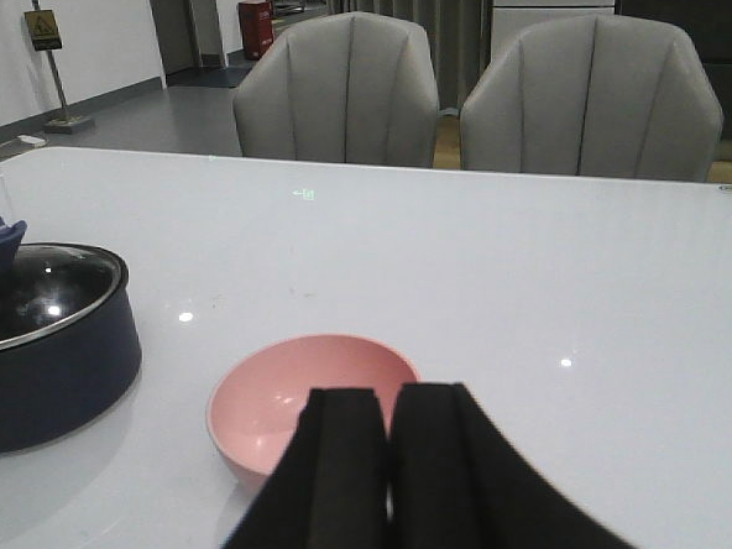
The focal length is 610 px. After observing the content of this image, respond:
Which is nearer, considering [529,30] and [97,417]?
[97,417]

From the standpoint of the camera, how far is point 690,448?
0.41 metres

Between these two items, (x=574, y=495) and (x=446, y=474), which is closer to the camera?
(x=446, y=474)

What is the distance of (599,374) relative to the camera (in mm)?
483

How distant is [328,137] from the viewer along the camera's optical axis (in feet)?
4.77

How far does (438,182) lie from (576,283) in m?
0.33

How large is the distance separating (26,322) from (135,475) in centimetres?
12.4

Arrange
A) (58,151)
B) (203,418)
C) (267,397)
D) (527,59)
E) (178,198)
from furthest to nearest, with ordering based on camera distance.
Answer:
(527,59) → (58,151) → (178,198) → (203,418) → (267,397)

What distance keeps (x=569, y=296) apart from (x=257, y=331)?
298 mm

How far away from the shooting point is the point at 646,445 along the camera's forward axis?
16.29 inches

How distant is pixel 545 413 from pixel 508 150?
89.8 cm

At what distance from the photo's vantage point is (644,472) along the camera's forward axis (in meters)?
0.39

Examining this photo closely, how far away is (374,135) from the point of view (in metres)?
1.40

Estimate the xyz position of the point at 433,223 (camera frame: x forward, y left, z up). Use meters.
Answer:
(0.752, -0.084, 0.064)

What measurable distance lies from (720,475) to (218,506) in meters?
0.32

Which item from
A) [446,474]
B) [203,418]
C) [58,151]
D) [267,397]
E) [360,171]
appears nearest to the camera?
[446,474]

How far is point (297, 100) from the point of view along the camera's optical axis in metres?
1.43

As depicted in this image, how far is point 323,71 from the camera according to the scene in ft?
4.64

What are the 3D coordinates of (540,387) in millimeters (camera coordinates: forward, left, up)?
(470, -135, -87)

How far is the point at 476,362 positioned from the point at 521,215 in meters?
0.32

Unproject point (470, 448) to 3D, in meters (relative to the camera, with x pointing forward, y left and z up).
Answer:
(0.087, -0.015, -0.025)

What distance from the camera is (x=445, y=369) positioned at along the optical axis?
1.624ft
